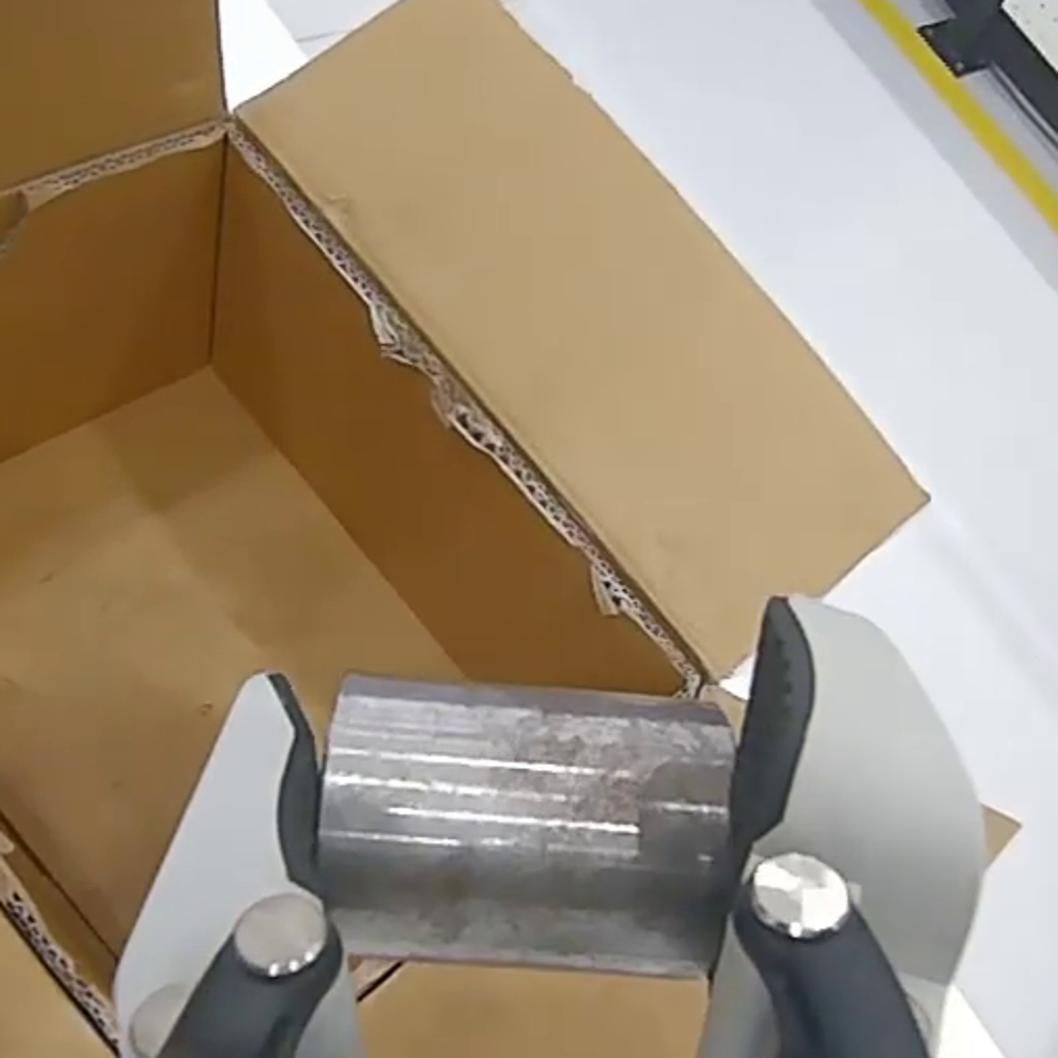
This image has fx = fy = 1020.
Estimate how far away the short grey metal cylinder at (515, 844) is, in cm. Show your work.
True size ≈ 3.3 cm
Endpoints: (509, 967), (525, 687)
Size in pixels = sqrt((525 - 509)^2 + (967 - 687)^2) = 280 px
Depth = focal length * true size / size in pixels = 1020 * 3.3 / 280 = 12.0 cm
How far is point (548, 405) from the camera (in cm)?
39.7
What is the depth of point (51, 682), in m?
0.448
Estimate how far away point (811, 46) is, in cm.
192.4
